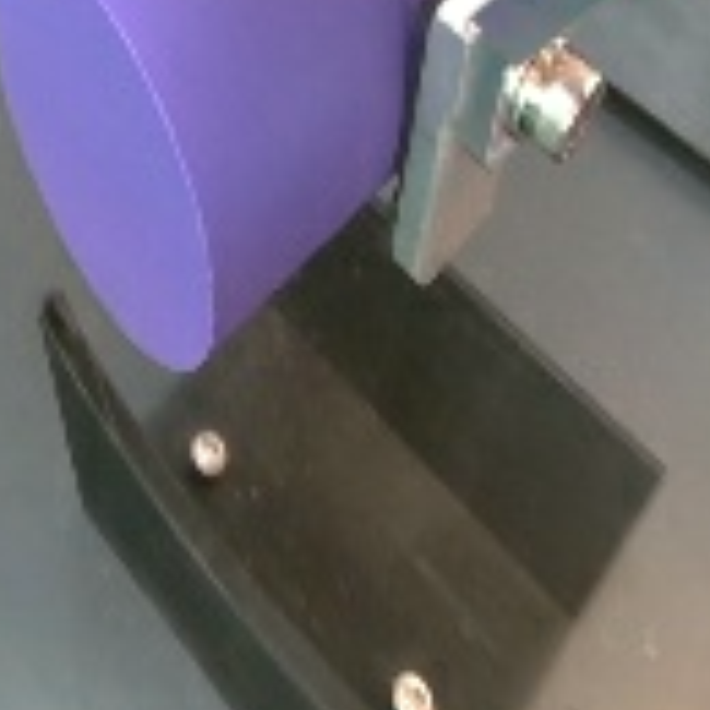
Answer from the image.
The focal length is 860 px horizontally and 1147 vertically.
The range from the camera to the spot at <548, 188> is 324 mm.
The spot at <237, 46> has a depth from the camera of 109 mm.
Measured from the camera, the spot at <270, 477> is 252 mm away.
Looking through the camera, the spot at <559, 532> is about 245 mm away.
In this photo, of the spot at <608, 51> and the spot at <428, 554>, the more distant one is the spot at <608, 51>.
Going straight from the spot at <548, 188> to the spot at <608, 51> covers 51 mm.
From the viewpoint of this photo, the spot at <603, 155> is 335 mm away.
